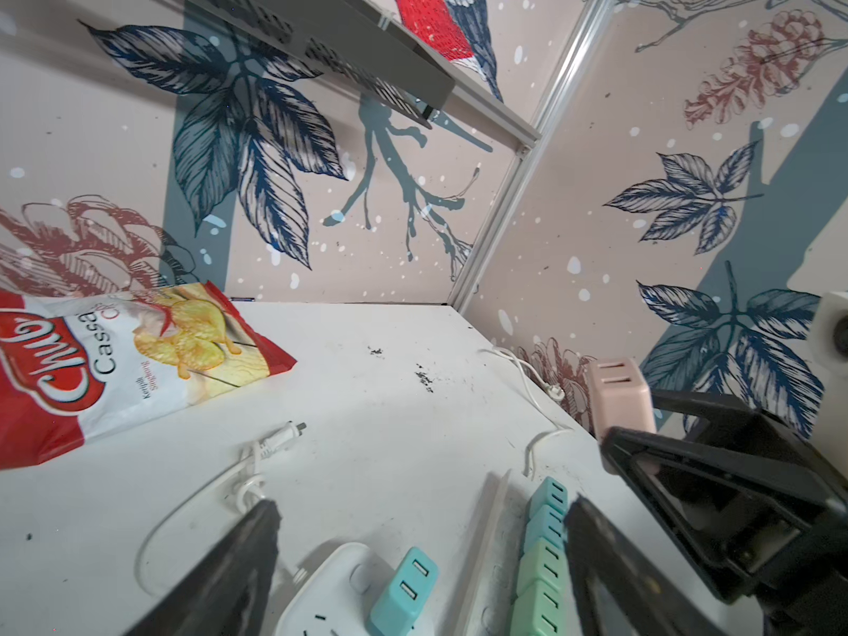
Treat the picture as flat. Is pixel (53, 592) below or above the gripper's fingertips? below
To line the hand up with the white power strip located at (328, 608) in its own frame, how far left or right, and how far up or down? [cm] left by 6.3 centimetres; down by 20.2 centimetres
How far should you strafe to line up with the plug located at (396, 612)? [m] left by 0.014 metres
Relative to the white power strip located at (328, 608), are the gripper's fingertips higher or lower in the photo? higher
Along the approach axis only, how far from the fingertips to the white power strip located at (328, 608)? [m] 0.077 metres
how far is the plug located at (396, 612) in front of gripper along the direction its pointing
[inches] 2.5 inches
